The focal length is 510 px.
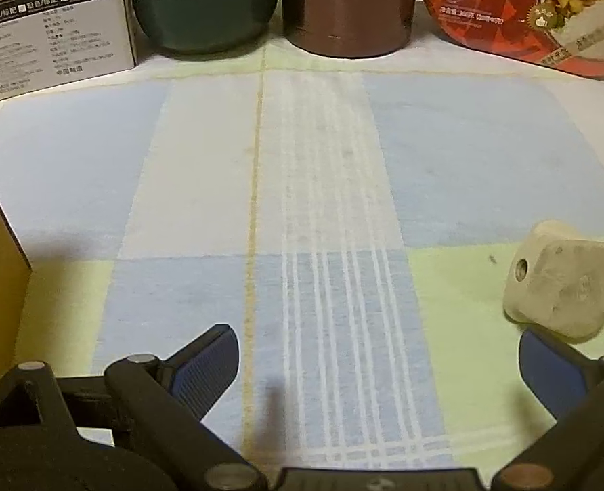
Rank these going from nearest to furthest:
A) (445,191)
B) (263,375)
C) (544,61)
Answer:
(263,375), (445,191), (544,61)

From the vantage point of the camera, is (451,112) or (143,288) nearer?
(143,288)

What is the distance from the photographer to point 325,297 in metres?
0.228

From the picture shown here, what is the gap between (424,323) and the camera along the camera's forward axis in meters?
0.217

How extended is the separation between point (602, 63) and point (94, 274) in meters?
0.401

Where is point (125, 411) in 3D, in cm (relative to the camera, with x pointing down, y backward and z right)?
(3.0, -8.5, -3.3)

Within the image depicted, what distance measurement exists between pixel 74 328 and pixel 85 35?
0.772 feet

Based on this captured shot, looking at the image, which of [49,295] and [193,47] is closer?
[49,295]

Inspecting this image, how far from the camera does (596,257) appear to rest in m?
0.187

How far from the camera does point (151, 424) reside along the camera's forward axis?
78 mm

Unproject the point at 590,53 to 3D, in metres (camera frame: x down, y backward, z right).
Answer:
(-0.158, -0.346, 0.234)

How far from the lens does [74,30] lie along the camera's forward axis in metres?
0.330

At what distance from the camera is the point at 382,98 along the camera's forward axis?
33.4cm

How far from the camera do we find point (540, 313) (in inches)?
7.60

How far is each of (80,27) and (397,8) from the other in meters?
0.247

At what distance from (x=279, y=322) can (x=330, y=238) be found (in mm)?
54

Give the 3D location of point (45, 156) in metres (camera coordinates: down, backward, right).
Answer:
(-0.055, -0.302, -0.173)

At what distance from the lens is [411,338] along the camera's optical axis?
0.696ft

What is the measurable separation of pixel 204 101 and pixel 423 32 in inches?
8.09

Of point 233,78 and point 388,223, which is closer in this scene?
point 388,223

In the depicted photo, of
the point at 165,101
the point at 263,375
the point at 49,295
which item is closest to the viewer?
the point at 263,375

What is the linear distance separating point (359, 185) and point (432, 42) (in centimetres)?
19.6

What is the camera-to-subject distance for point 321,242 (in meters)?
0.251
